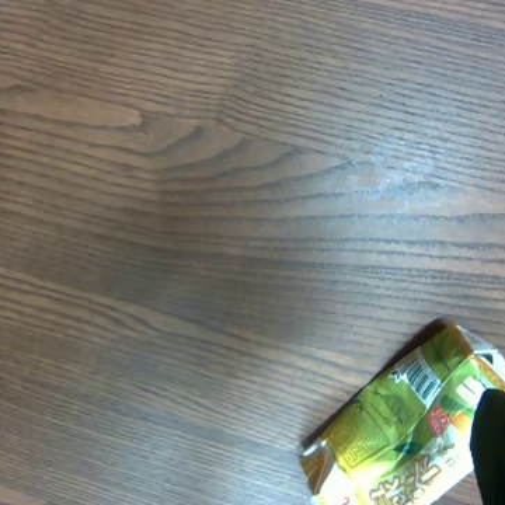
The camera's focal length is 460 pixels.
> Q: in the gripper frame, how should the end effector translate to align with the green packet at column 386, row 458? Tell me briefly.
Jog 9.2cm right and 14.4cm down.
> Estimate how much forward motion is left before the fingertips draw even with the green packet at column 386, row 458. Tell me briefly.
About 10.9cm, forward only.
